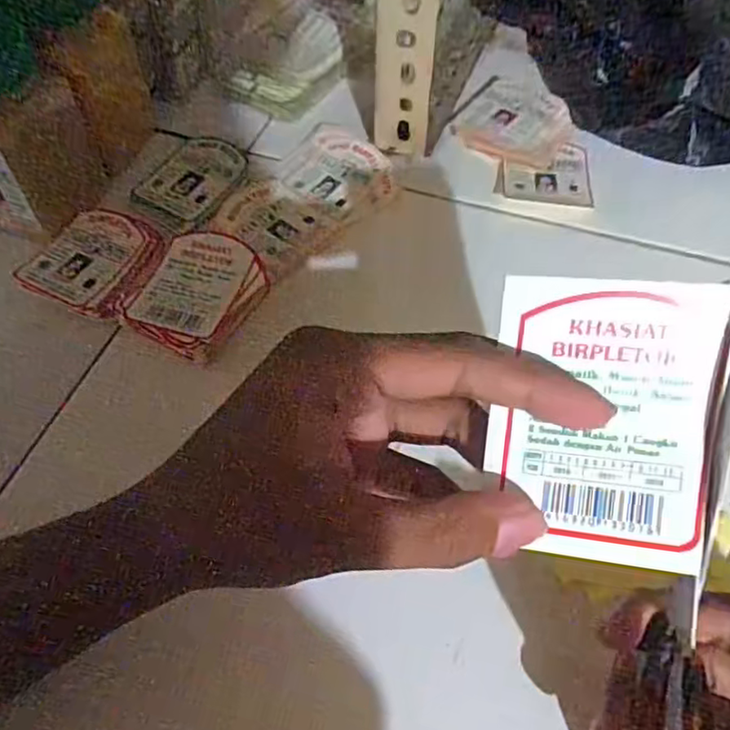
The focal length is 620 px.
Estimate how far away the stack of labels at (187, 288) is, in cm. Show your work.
Endpoints: (238, 239), (161, 344)
True size ≈ 7.3 cm
Size in pixels = √((238 - 161)² + (344 - 239)²) = 130 px
Distance from the camera = focal length · true size / size in pixels = 620 · 7.3 / 130 = 34.8 cm
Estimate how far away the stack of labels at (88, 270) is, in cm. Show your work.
Endpoints: (128, 215), (58, 302)
True size ≈ 6.6 cm
Size in pixels = √((128 - 58)² + (302 - 215)²) = 112 px
Distance from the camera = focal length · true size / size in pixels = 620 · 6.6 / 112 = 36.5 cm
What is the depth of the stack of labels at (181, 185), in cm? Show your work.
Endpoints: (153, 219), (229, 143)
True size ≈ 7.0 cm
Size in pixels = √((229 - 153)² + (219 - 143)²) = 107 px
Distance from the camera = focal length · true size / size in pixels = 620 · 7.0 / 107 = 40.6 cm
